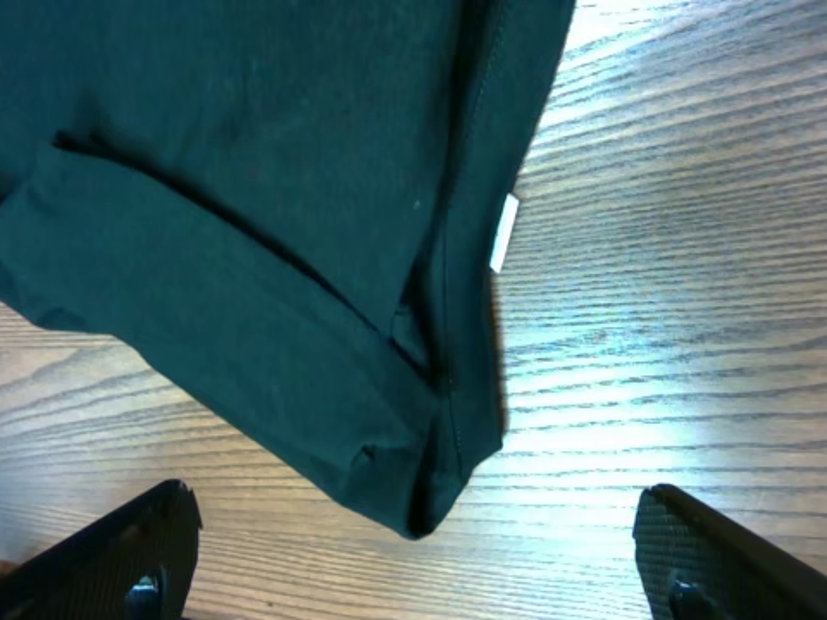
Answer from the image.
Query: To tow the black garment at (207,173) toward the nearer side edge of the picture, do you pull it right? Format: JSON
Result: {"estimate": "no"}
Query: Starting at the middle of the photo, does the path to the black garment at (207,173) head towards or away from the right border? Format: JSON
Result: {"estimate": "away from"}
